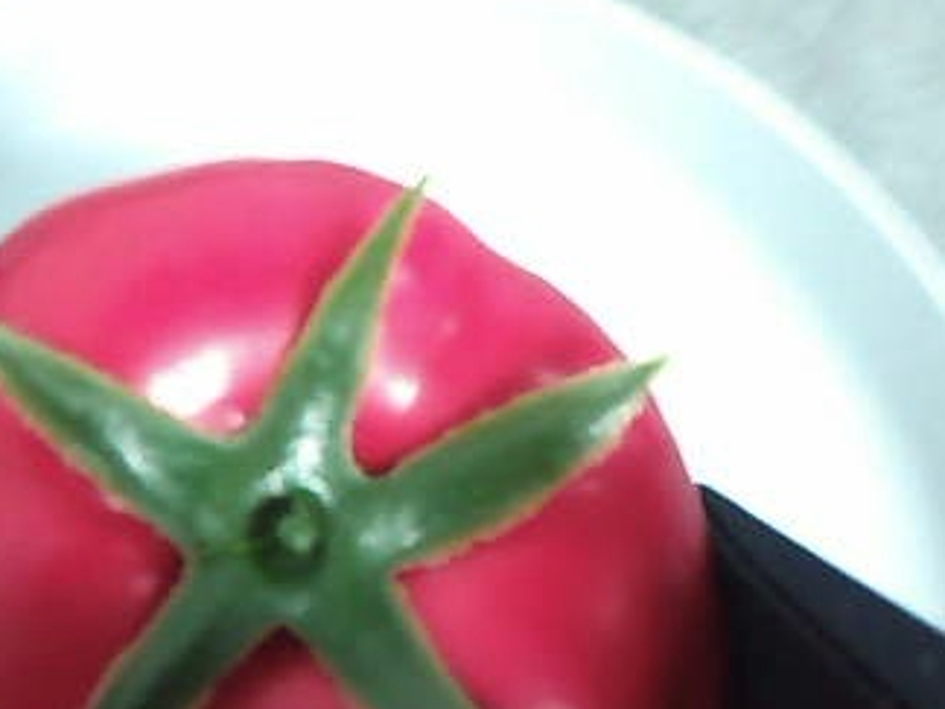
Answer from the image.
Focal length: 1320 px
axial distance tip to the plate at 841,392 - 6.2cm
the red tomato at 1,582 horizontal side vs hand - left
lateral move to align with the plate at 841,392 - right: 7.8cm
